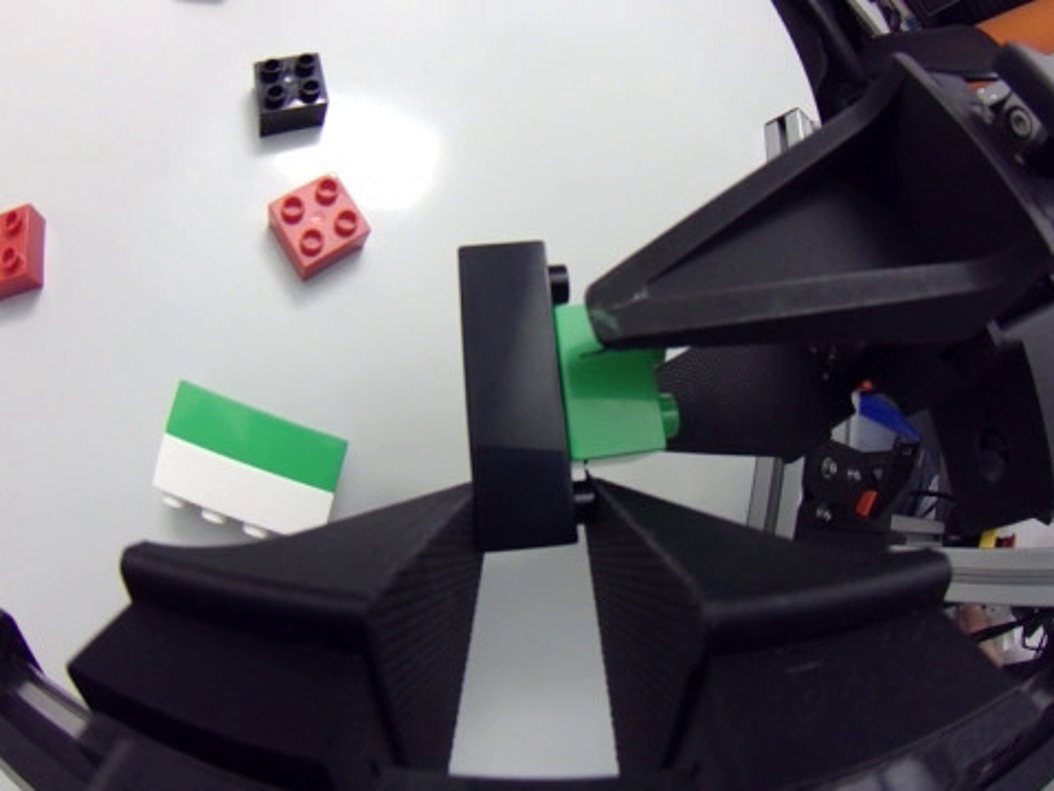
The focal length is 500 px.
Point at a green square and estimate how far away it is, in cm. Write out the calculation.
Position in the image: (607, 376)
Opposite edges: (564, 383), (653, 373)
Apparent span = √((653 - 564)² + (383 - 373)²) = 90 px
Real span ≈ 2.0 cm
Depth = focal length · real span / apparent span = 500 · 2.0 / 90 = 11.1 cm
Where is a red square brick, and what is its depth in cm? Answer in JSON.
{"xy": [319, 223], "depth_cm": 17.6}
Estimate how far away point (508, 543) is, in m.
0.10
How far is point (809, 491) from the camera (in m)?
0.26
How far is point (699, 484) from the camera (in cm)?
27.3
